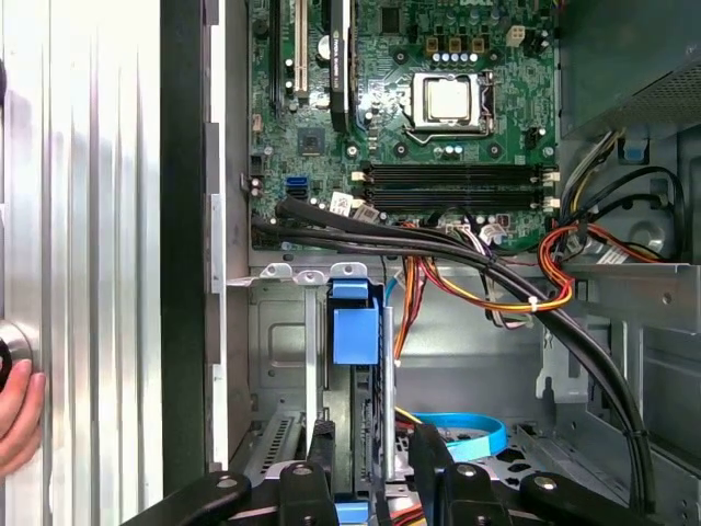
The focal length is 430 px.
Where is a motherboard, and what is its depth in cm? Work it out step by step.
Position in the image: (400, 110)
Edge pixels: (251, 124), (554, 124)
Span in the image = 554 - 251 = 303 px
Real span ≈ 24.1 cm
Distance from the camera = focal length * real span / span in the image = 430 * 24.1 / 303 = 34.2 cm
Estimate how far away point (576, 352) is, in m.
0.252
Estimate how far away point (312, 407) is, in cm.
20.7
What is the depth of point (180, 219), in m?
0.186
